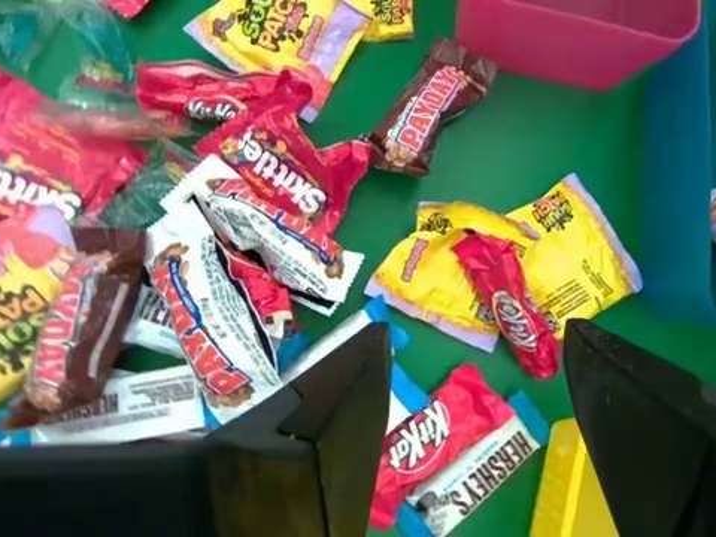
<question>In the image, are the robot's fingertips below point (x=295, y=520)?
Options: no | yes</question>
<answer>no</answer>
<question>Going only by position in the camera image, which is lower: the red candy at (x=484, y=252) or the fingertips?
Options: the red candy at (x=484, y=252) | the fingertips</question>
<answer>the fingertips</answer>
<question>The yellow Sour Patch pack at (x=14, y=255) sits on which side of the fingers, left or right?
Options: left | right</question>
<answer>left</answer>
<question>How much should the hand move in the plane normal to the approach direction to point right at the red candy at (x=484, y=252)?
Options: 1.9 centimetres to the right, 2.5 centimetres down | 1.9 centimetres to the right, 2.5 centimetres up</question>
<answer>1.9 centimetres to the right, 2.5 centimetres down</answer>
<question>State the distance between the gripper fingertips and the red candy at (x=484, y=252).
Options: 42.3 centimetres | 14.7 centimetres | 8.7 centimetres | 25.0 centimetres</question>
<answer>14.7 centimetres</answer>
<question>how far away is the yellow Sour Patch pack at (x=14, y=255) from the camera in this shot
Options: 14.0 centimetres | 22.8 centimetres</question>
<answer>22.8 centimetres</answer>
